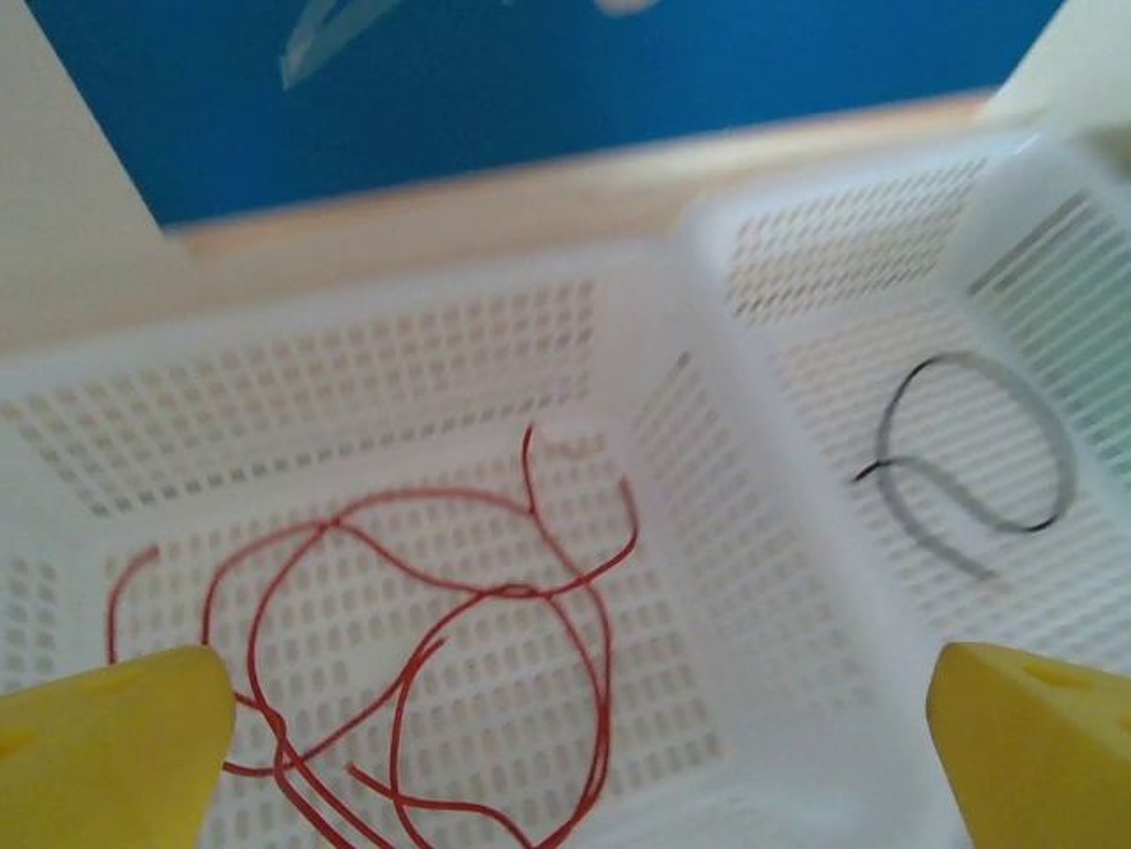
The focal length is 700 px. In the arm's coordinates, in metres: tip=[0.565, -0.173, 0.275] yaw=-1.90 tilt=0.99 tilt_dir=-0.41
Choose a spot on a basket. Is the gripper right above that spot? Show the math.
Basket: at (716, 367)
Where the gripper would land: (517, 786)
Error right in the image ≈ 0.078 m
Error up in the image ≈ 0.156 m
Image right, in the arm's axes = (cos(yaw), sin(yaw)) = (cos(-1.90), sin(-1.90)) = (-0.323, -0.946)
Image up, in the arm's axes = (-sin(yaw), cos(yaw)) = (0.946, -0.323)
Move = error right × image right + error up × image up = 0.078 × (-0.323, -0.946) + 0.156 × (0.946, -0.323) = (0.122, -0.124) m
Target = tip + move = (0.565, -0.173) + (0.122, -0.124) = (0.687, -0.297) m
Length of the move = √(0.122² + (-0.124)²) = 0.174 m
Lined up (within 0.02 m)? 0.174 ≥ 0.02, so no
